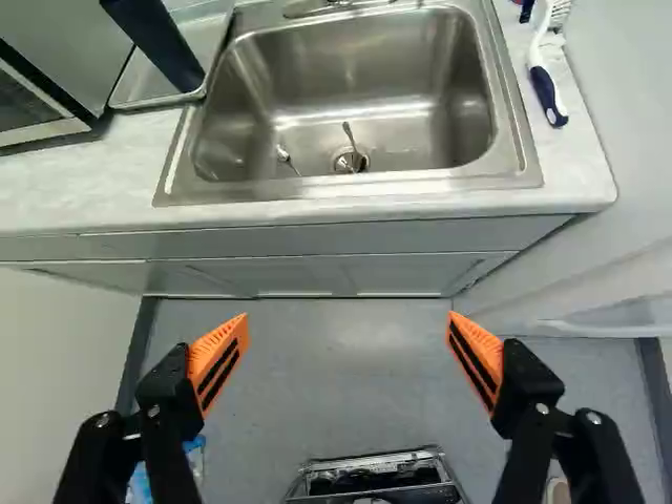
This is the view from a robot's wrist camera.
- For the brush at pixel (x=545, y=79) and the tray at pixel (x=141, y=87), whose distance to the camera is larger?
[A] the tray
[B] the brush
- [A] the tray
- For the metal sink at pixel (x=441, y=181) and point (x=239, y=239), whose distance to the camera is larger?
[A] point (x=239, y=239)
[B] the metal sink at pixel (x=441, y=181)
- [A] point (x=239, y=239)
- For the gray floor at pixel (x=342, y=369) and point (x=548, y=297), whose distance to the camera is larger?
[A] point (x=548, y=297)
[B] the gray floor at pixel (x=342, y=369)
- [B] the gray floor at pixel (x=342, y=369)
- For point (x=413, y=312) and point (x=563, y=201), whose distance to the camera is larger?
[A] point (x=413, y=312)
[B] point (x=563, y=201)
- [A] point (x=413, y=312)
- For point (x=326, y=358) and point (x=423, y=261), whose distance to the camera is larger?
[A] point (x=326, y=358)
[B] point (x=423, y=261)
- [A] point (x=326, y=358)
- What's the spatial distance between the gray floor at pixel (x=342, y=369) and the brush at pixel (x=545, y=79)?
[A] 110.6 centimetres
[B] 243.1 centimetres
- [A] 110.6 centimetres
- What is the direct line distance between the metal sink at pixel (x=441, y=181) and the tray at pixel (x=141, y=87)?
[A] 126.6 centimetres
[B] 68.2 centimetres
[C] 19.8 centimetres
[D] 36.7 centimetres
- [B] 68.2 centimetres
